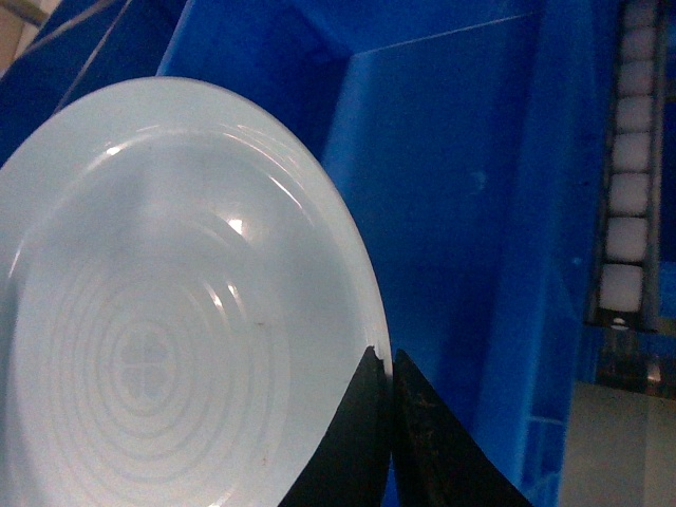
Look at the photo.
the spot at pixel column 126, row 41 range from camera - 0.59 metres
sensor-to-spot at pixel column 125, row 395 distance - 0.14 metres
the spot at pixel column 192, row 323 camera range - 0.13 metres
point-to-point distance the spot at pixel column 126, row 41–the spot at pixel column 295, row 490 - 0.69 metres
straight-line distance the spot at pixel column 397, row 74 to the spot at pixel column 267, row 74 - 0.14 metres
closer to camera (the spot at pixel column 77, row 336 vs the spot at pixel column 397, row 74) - The spot at pixel column 77, row 336
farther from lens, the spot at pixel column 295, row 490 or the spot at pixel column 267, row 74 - The spot at pixel column 267, row 74
